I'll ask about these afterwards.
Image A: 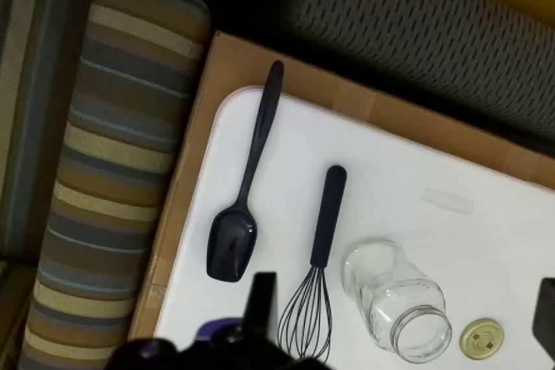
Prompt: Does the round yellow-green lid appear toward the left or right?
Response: Right

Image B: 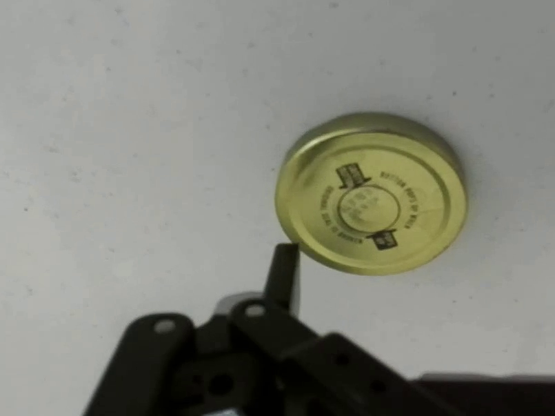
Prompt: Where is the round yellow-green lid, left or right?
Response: Right

